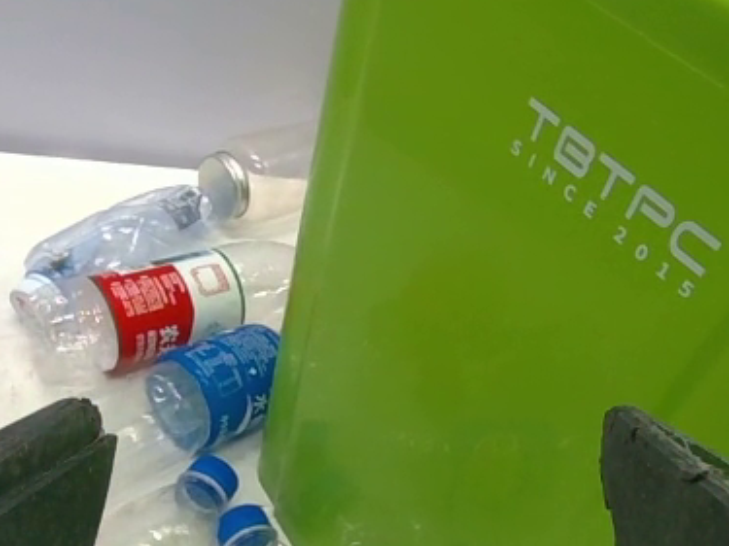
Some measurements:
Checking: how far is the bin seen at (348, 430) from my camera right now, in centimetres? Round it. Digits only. 40
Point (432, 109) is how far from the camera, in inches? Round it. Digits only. 12
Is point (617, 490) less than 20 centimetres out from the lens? Yes
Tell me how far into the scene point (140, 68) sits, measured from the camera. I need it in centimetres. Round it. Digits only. 69
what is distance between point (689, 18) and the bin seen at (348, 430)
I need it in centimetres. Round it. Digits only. 26
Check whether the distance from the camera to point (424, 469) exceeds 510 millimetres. No
